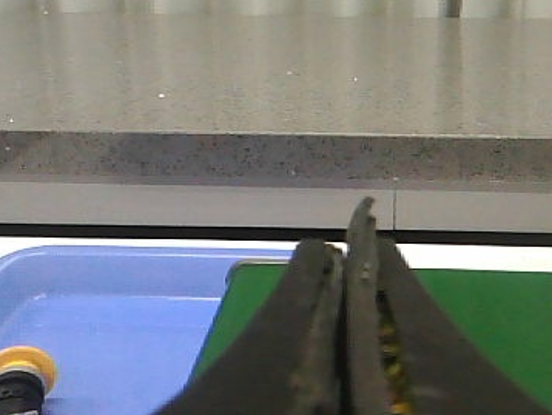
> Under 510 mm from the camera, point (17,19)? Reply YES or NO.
NO
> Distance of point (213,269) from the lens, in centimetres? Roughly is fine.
I'd estimate 56 cm.
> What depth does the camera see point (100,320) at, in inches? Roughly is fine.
21 in from the camera.
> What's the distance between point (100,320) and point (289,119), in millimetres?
Roughly 225 mm.
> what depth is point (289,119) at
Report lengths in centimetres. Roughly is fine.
Looks like 65 cm.
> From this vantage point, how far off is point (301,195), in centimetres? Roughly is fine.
64 cm, roughly.
